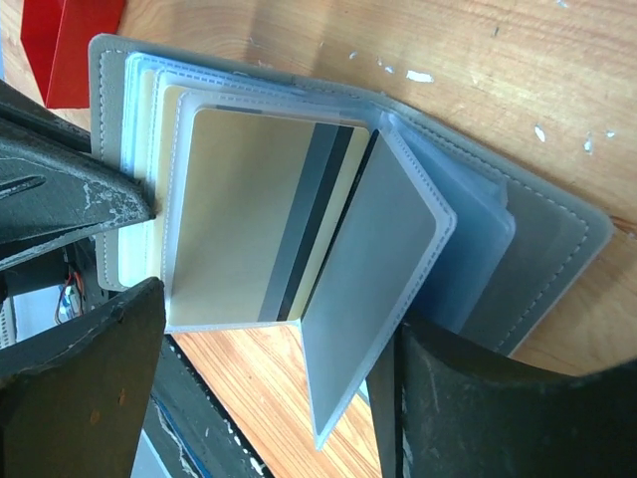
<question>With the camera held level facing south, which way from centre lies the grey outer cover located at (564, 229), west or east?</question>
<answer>west</answer>
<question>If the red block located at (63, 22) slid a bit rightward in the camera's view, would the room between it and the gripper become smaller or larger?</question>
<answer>smaller</answer>
